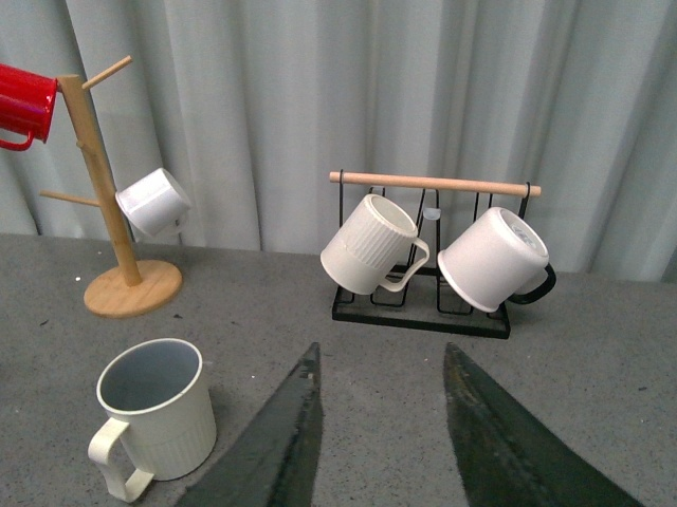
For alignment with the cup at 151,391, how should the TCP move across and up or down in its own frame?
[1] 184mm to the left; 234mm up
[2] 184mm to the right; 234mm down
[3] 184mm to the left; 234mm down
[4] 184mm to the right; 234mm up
3

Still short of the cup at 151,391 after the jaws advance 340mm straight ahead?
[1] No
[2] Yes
1

